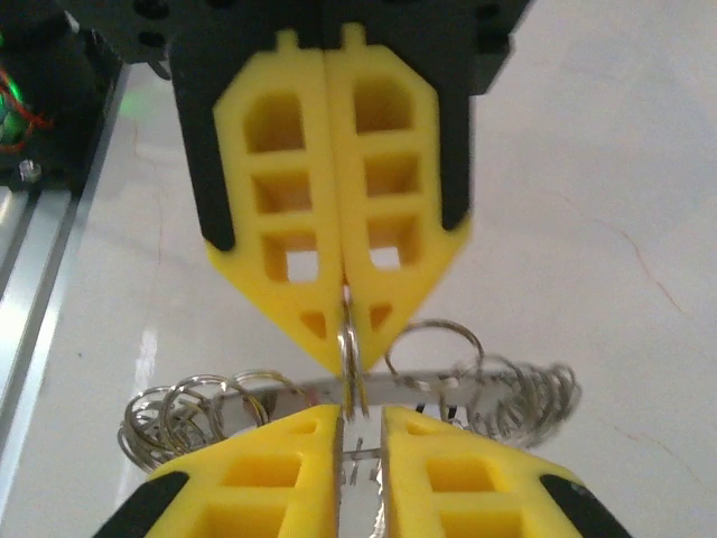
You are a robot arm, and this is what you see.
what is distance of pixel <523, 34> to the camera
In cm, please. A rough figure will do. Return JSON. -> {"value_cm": 48}
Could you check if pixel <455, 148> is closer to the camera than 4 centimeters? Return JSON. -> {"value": false}
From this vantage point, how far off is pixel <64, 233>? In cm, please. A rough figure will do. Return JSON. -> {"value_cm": 31}
